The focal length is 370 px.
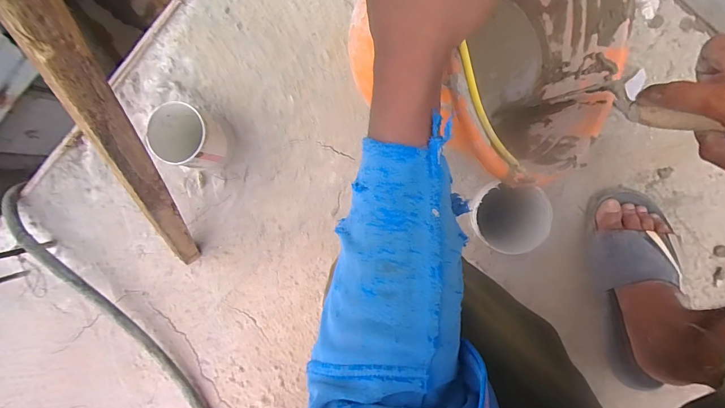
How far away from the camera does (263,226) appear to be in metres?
0.627

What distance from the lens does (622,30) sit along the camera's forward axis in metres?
0.421

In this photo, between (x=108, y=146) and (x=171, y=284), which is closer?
(x=108, y=146)

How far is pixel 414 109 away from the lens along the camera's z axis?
0.226m

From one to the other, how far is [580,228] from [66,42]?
2.073 ft

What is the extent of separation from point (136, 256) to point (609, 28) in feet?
2.613

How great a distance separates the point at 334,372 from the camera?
0.820 ft

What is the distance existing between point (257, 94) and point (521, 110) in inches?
16.09

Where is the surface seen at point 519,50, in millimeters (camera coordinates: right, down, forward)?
(207, -203, 483)

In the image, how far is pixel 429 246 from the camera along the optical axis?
0.242 metres

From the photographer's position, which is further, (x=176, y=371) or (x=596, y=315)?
(x=176, y=371)

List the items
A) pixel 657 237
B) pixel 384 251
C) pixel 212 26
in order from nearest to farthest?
pixel 384 251 → pixel 657 237 → pixel 212 26

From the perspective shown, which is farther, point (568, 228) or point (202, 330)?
point (202, 330)

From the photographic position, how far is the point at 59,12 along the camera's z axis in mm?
184

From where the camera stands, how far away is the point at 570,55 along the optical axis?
46.0cm

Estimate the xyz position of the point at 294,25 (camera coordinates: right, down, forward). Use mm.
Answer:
(-110, -292, 598)

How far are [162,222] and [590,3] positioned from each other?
56.6 centimetres

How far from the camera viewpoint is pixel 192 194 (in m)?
0.627

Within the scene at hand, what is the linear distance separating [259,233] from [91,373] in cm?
45.5

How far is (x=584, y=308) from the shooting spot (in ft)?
1.909

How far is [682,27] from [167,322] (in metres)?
0.951

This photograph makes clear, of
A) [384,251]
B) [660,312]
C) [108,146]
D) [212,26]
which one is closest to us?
[384,251]

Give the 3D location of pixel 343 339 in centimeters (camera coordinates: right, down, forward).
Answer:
(-1.3, 9.3, 25.1)
